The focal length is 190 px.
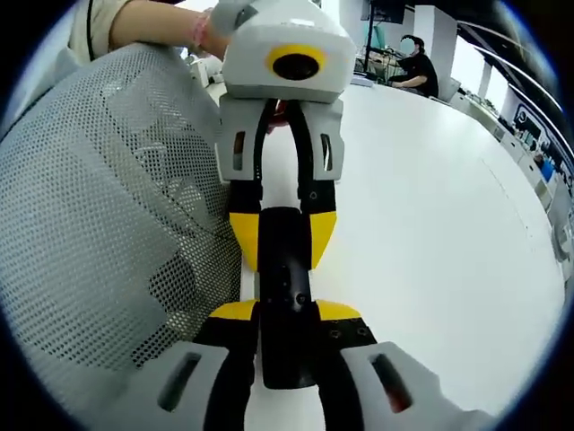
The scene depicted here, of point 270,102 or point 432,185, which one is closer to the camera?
point 270,102

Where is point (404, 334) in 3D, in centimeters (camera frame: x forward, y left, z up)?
(11.4, -10.2, -10.2)

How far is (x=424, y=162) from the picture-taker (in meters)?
0.25

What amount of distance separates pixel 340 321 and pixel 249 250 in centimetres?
8.6

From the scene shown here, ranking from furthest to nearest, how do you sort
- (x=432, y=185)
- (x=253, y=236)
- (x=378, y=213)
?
(x=432, y=185)
(x=378, y=213)
(x=253, y=236)

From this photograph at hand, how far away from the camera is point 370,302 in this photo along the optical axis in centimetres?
13.6

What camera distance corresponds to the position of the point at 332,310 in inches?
3.53

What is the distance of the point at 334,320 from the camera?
8.0 centimetres

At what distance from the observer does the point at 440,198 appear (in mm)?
200

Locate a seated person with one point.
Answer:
[417, 63]

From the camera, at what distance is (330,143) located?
130 mm

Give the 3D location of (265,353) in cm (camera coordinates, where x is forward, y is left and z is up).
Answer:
(10.3, 1.4, -9.4)

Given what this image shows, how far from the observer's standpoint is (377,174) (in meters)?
0.23

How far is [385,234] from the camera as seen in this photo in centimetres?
17.4

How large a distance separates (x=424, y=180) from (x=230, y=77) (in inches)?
10.95

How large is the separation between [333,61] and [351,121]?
291 mm

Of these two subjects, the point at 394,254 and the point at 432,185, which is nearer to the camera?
the point at 394,254

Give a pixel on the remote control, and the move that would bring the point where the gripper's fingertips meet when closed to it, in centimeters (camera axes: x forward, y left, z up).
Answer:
(285, 278), offset (1.1, 1.1, 0.7)

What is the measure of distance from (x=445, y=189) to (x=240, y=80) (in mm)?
301
